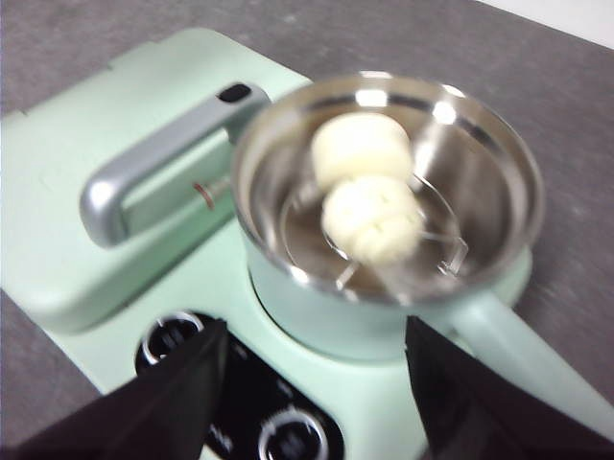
Query: What lateral offset do the fingertips have to make up to be aligned with the smooth bun near (362,146)? Measure in millimetres. Number only. Positive means right.
Result: +27
Query: Determine whether the ridged bun near (374,217) is positioned to the right of the gripper in the frame.
Result: yes
Query: Depth to the smooth bun near (362,146), please. Measure in millimetres. Number only.
Result: 250
Query: Teleop check — nudging the hand 50 mm forward, would it still be short of the ridged bun near (374,217)?
Result: yes
